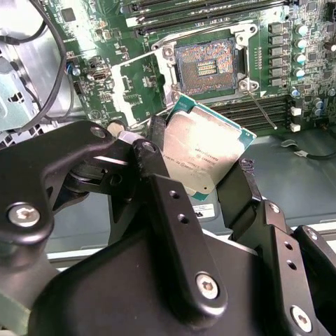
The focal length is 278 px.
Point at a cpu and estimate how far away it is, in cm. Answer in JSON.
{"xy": [198, 148], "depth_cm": 14.5}
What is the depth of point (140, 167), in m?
0.100
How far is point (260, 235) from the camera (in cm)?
10.2
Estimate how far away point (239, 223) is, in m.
0.125
